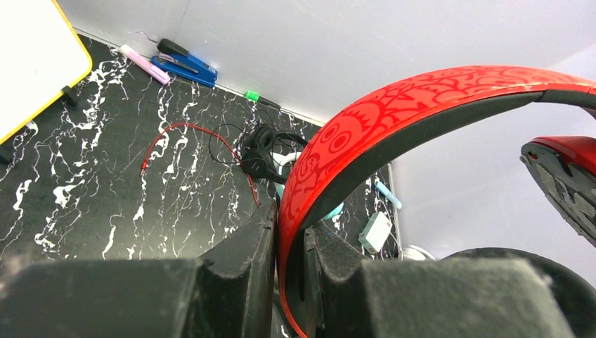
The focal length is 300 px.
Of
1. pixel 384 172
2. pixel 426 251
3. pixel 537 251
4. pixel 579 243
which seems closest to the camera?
pixel 579 243

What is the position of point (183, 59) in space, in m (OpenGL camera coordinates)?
(-0.257, 0.263, -0.709)

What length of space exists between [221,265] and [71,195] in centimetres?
58.2

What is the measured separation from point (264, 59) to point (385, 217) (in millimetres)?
548

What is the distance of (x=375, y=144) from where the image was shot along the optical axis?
3.68 inches

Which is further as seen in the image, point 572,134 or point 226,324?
point 572,134

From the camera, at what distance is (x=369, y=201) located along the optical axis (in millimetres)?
924

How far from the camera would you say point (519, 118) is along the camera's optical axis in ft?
2.48

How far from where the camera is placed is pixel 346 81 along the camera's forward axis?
79.2 centimetres

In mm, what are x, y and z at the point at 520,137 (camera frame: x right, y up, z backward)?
(563, 85, -742)

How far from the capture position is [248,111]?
2.627 feet

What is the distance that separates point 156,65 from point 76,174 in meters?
0.31

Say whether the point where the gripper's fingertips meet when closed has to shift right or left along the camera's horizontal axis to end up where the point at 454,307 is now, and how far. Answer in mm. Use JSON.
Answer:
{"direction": "right", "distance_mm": 19}

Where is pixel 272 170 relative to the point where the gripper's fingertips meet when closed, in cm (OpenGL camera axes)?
(-4.4, 2.0, -54.9)

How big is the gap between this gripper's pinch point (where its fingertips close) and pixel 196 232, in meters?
0.52

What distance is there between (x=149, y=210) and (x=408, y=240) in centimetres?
74.9

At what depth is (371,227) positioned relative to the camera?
84.7 cm

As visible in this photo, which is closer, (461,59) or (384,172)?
(461,59)

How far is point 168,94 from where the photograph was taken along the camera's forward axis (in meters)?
0.69

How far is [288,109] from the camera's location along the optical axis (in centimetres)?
88.6

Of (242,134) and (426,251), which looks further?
(426,251)

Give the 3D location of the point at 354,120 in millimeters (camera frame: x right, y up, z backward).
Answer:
(21, 17, -102)

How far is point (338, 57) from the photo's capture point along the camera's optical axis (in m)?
0.72

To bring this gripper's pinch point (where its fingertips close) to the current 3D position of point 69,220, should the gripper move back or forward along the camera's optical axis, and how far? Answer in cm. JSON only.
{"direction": "forward", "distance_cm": 35.9}

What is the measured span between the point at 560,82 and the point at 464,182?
849mm

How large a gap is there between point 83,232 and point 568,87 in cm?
62.3

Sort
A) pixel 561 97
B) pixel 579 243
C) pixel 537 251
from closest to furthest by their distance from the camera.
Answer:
pixel 561 97, pixel 579 243, pixel 537 251
